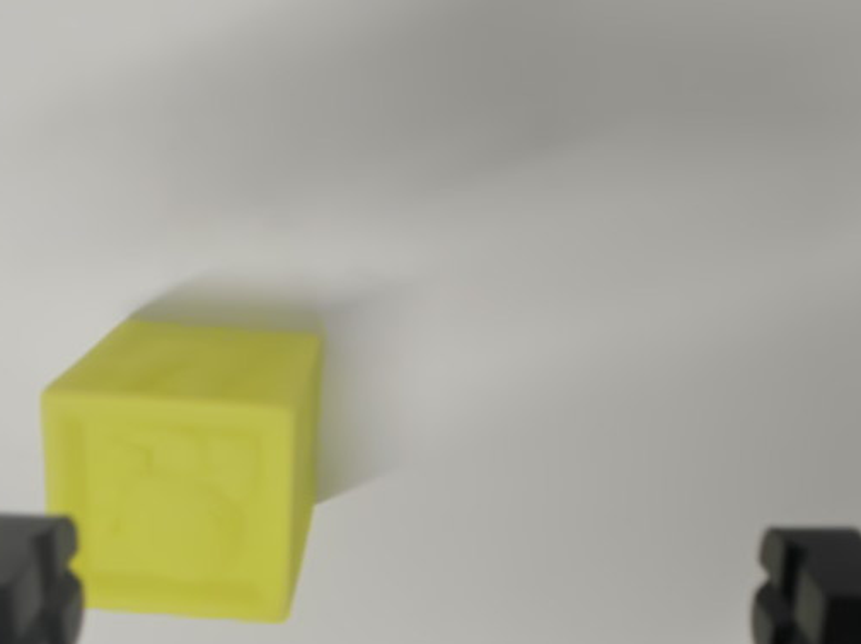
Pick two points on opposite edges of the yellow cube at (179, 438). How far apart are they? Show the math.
Actual size ≈ 8.2 cm
Endpoints: (172, 614), (186, 294)
Size in the image = sqrt((186 - 172)^2 + (614 - 294)^2) = 320 px
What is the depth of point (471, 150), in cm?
21.9
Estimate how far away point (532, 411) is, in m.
0.238
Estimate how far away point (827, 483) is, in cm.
24.0
